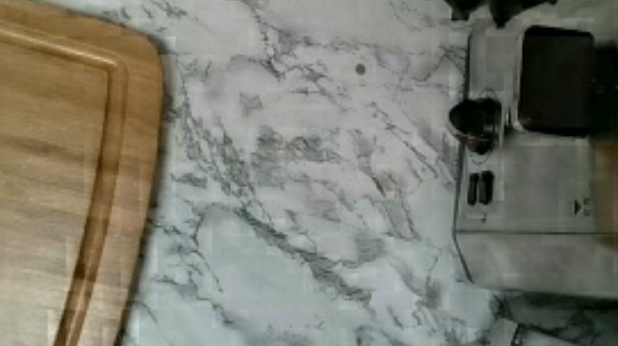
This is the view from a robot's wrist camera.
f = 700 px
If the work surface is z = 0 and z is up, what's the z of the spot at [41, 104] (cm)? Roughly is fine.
2cm

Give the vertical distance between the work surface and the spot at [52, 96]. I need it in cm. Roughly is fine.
2cm

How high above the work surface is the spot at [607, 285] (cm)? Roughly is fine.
15cm

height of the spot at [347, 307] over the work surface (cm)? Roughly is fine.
0cm

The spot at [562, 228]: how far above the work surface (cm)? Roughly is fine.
13cm

